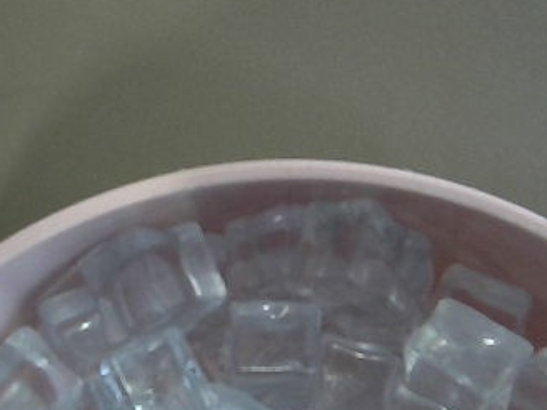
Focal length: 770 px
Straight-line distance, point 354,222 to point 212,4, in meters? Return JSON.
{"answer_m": 0.098}
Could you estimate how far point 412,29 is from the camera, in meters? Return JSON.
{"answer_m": 0.233}
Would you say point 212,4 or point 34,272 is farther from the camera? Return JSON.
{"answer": "point 212,4"}
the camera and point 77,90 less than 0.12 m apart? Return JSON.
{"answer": false}
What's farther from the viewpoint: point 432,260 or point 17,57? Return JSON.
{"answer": "point 17,57"}
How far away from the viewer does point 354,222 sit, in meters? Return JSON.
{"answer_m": 0.170}
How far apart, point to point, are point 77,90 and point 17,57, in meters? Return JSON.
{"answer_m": 0.021}
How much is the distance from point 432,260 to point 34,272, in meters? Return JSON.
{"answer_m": 0.089}
